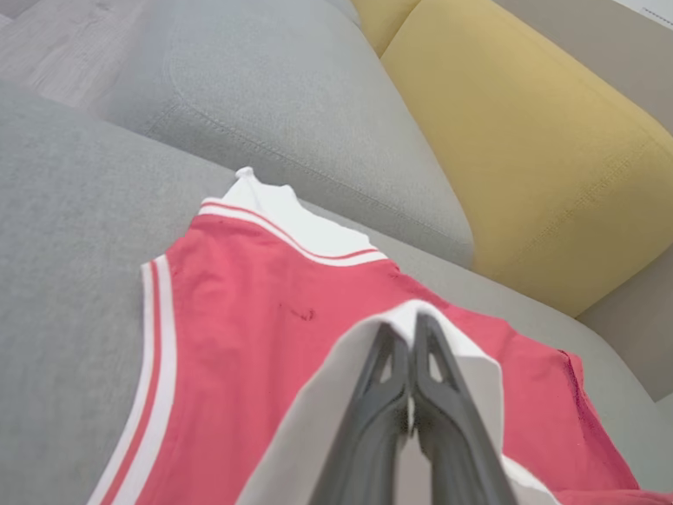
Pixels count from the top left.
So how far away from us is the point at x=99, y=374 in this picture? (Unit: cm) The camera is 19.6 cm from the point at x=99, y=374.
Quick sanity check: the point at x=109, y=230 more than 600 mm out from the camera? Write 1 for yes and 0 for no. 0
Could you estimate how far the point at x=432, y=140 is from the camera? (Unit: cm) 108.5 cm.
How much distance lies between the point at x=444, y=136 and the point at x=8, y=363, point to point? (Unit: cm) About 100.5 cm apart.
